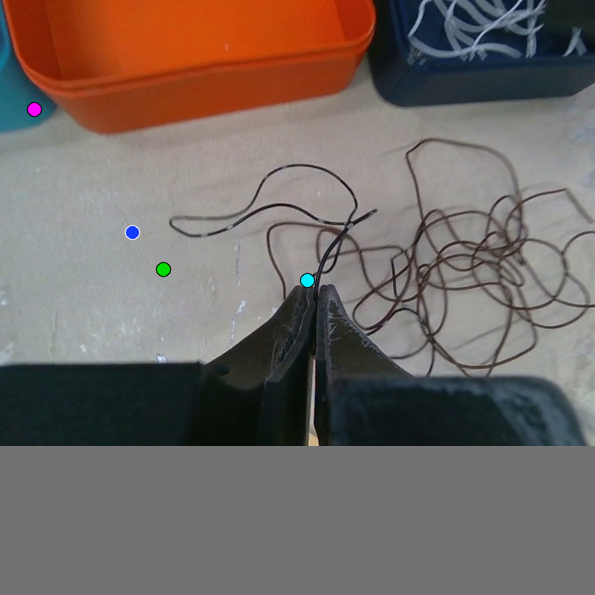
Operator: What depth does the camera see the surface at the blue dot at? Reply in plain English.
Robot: Approximately 249 mm.
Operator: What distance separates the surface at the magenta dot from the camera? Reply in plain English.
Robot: Approximately 240 mm.
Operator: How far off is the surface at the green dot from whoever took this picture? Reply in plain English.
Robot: Approximately 248 mm.
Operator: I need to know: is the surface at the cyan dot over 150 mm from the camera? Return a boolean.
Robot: True
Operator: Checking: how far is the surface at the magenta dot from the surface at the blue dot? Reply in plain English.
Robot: Close to 86 mm.
